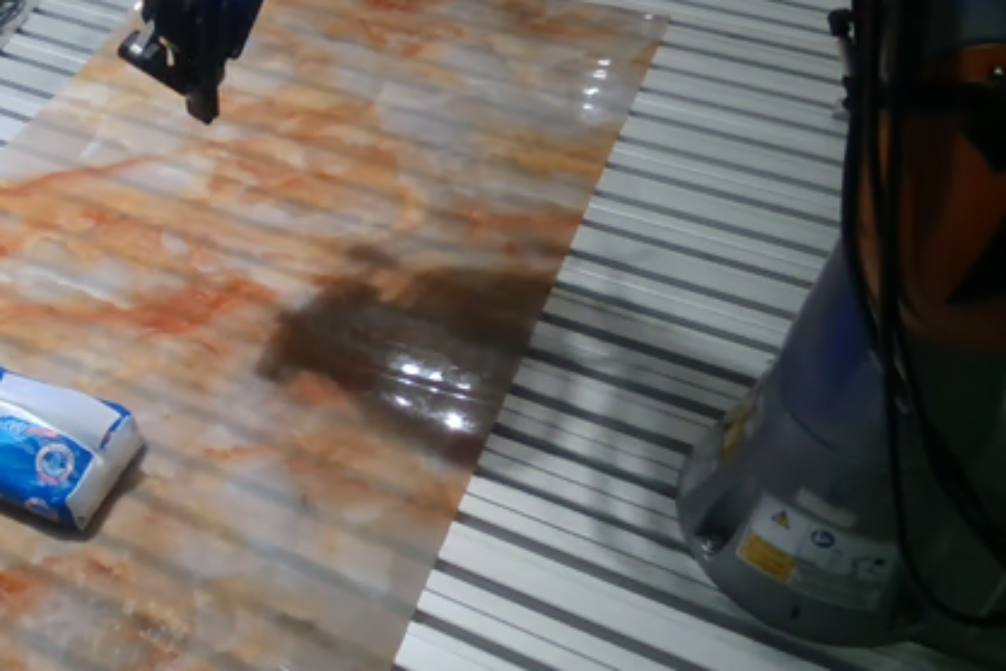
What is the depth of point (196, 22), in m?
0.751
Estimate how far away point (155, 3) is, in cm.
73.4
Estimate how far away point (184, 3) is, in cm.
74.4
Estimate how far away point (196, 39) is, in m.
0.764
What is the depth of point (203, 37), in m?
0.769
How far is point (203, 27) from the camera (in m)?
0.760
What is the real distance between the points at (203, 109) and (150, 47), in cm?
8.6
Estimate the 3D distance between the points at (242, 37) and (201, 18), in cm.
6.4
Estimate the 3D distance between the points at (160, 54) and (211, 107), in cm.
9.5
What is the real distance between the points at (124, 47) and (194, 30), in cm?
4.9
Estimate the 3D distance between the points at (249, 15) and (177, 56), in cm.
6.1
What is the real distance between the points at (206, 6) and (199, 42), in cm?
2.5
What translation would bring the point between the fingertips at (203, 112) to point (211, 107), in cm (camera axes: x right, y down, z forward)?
0.6, -0.3, -0.4
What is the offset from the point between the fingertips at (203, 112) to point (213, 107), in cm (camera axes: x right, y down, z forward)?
0.8, -0.3, -0.6
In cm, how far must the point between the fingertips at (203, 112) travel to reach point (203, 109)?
2.0
